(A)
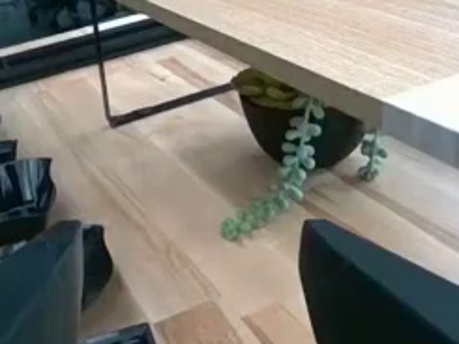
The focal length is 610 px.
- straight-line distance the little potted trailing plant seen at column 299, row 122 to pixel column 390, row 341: 34.6 cm
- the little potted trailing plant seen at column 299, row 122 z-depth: 42.1 cm
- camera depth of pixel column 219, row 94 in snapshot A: 61.9 cm
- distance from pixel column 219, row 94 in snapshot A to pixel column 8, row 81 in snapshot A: 27.7 cm
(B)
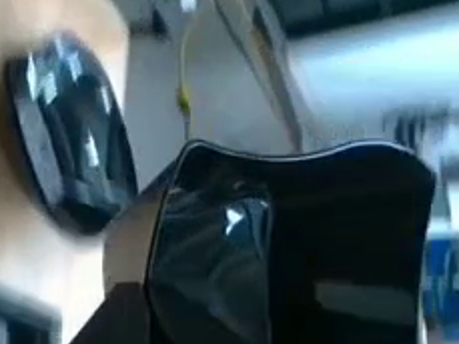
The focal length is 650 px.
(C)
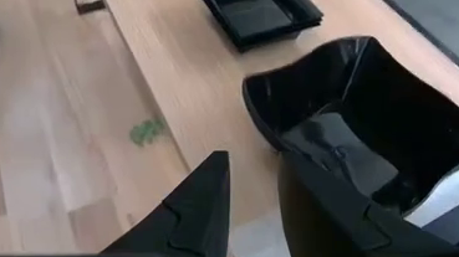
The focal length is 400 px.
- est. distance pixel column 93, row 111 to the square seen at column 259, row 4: 21.2 cm
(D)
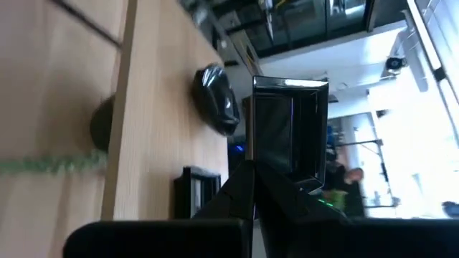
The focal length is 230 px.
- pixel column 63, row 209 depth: 25.4 cm
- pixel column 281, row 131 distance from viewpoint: 12.4 cm
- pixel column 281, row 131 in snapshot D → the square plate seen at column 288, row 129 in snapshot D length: 0.5 cm
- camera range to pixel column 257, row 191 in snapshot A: 45.1 cm
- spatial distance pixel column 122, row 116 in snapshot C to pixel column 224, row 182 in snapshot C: 32.7 cm
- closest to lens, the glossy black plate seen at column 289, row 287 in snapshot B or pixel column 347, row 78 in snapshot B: The glossy black plate seen at column 289, row 287 in snapshot B
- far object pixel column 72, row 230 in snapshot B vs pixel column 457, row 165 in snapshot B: Pixel column 457, row 165 in snapshot B
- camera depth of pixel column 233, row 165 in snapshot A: 48.7 cm
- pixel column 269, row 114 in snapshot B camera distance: 488.7 cm
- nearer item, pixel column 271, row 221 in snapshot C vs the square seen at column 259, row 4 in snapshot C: Pixel column 271, row 221 in snapshot C
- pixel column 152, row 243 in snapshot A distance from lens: 40.4 cm
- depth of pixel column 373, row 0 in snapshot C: 30.3 cm
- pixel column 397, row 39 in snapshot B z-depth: 494.7 cm
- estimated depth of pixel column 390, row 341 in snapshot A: 8.0 cm
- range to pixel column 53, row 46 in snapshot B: 26.6 cm
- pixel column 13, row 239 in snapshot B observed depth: 25.6 cm
